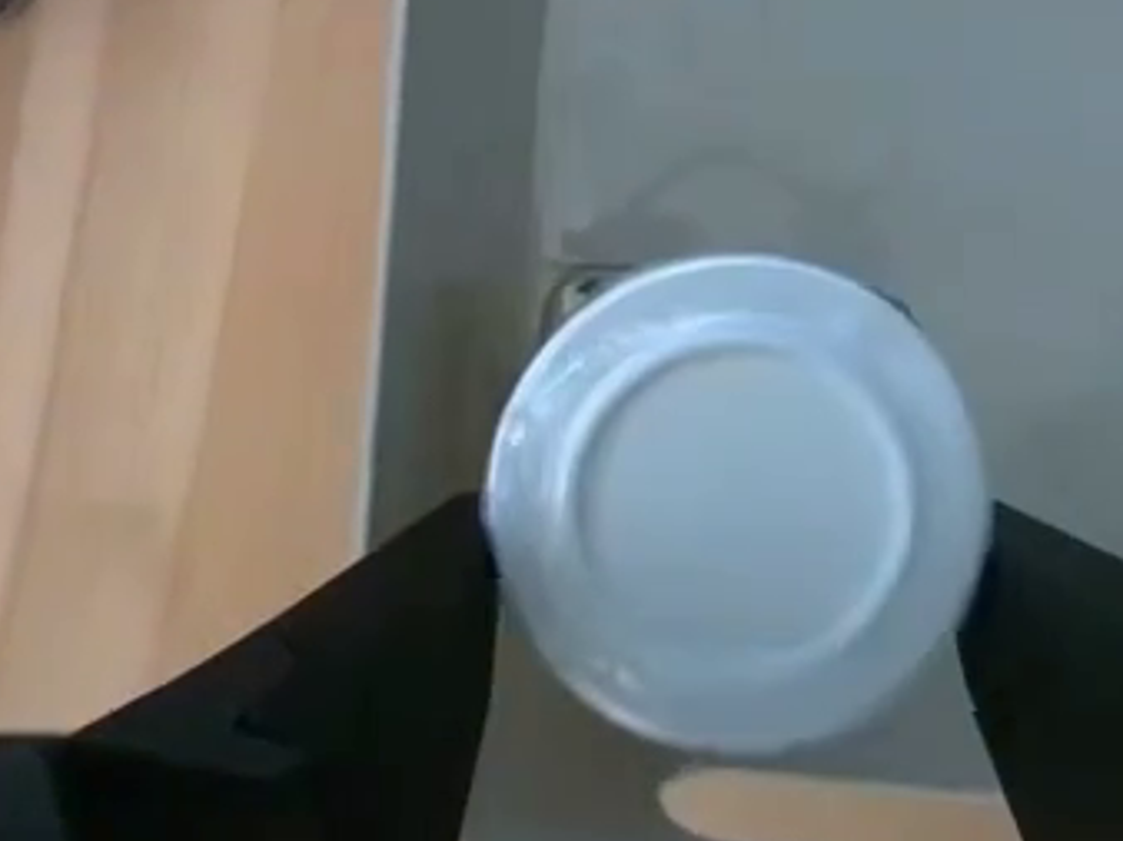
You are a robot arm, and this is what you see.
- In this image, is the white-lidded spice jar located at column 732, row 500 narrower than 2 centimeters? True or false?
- false
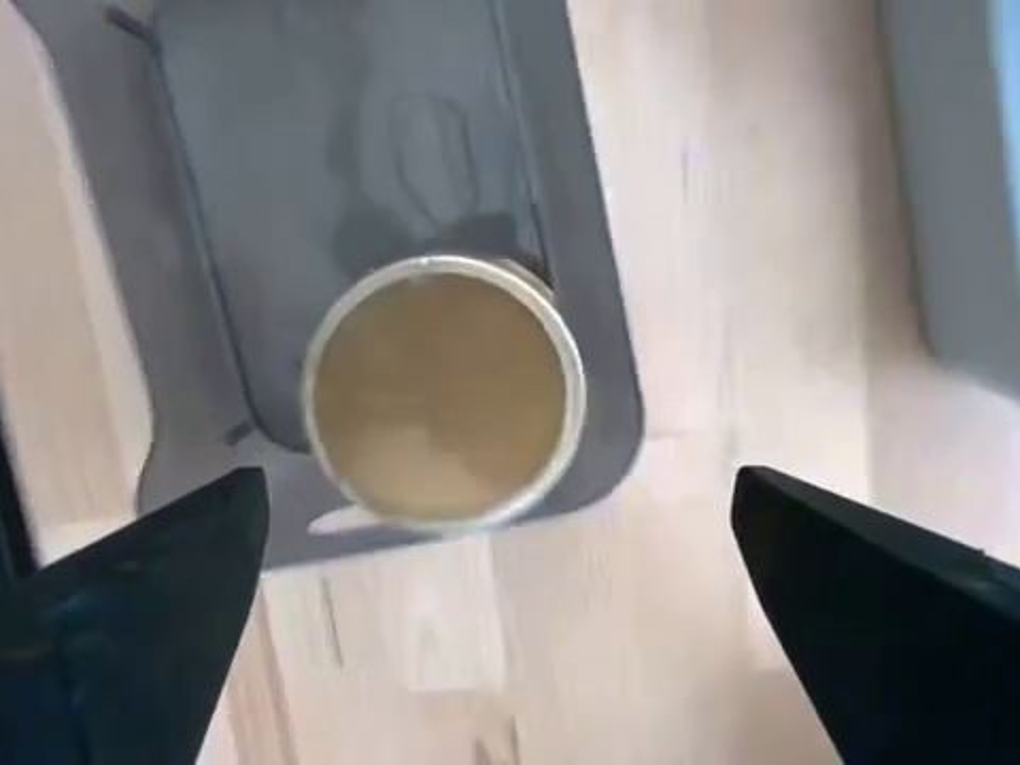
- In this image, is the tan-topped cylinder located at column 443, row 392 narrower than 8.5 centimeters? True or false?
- true
